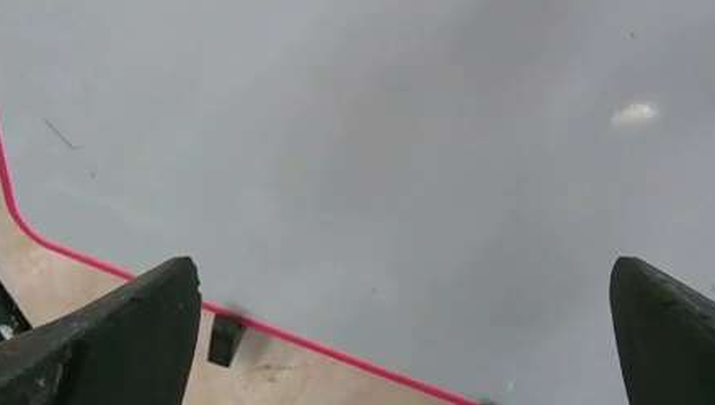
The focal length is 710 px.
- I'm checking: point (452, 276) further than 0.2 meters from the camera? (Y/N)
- Y.
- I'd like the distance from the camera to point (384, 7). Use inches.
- 9.9 inches.
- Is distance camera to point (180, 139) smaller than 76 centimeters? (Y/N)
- Y.
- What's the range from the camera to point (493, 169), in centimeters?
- 27.5 centimeters.
